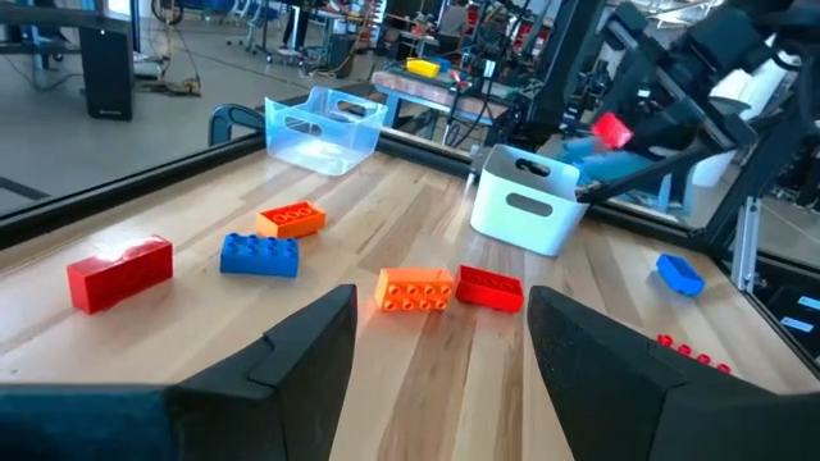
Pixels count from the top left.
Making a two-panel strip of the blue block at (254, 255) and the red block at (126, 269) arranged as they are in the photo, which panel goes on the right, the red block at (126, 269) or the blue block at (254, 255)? the blue block
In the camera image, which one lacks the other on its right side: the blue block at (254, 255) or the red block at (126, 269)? the blue block
